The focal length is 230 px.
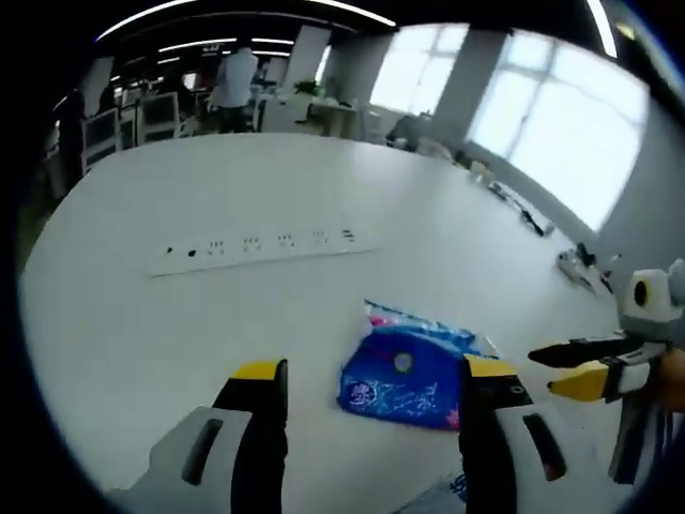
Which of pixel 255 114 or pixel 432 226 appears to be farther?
pixel 255 114

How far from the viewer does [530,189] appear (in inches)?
64.73

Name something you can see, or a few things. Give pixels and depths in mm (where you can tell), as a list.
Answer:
- recessed socket strip [257, 246]: 239 mm
- person [233, 77]
- white table [267, 182]: 355 mm
- blue tissue packet [405, 376]: 167 mm

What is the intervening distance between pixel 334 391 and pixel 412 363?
67 millimetres

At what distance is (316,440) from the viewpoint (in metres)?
0.120

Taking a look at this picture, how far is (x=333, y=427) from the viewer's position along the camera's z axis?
131 millimetres

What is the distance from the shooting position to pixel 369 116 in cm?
246.3

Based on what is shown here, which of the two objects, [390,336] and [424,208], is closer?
[390,336]

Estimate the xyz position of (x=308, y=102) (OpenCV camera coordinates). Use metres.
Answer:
(-0.689, -2.011, 2.243)

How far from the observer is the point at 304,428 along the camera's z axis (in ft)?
0.407

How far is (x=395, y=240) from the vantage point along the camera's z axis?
0.329m

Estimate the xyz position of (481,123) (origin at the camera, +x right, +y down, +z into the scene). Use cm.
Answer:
(128.6, -154.8, 191.2)

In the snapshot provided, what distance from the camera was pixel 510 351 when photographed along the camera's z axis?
9.02 inches

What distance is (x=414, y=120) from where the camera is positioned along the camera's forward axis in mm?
2085

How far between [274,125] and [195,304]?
277.3cm

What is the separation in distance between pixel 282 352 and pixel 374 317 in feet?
0.302

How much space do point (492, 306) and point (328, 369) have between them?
0.245 metres

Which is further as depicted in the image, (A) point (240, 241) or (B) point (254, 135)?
(B) point (254, 135)
